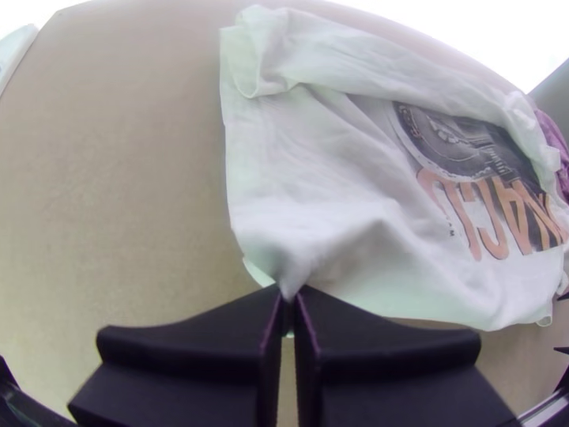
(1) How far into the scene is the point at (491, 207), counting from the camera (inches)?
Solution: 9 in.
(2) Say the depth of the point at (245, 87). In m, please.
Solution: 0.21 m.
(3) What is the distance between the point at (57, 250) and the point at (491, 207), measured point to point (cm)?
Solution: 40 cm.
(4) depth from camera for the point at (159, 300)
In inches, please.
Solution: 6 in.
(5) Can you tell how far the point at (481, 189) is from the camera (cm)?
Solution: 24 cm.
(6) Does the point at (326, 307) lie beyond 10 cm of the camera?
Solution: No.
